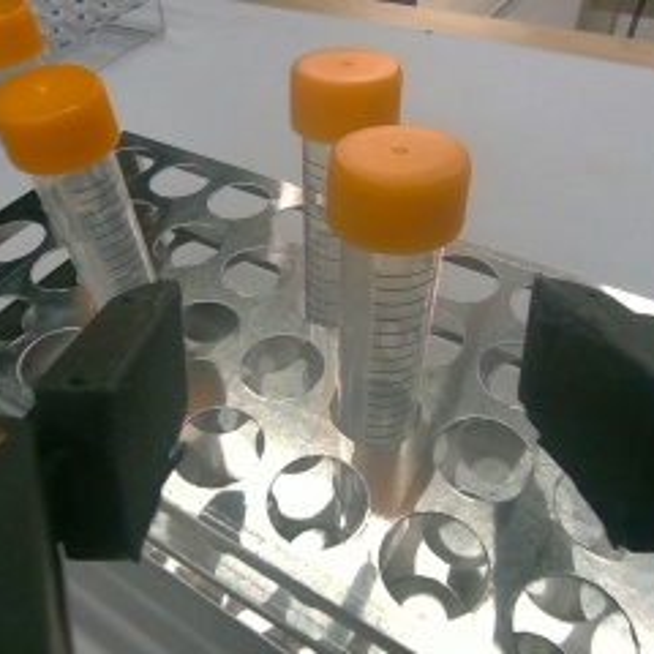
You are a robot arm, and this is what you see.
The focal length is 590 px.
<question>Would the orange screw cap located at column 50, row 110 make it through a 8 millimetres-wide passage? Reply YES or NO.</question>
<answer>NO</answer>
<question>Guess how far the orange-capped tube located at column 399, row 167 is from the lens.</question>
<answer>Maybe 81 millimetres.</answer>
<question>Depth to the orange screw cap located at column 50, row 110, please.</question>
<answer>The depth is 101 millimetres.</answer>
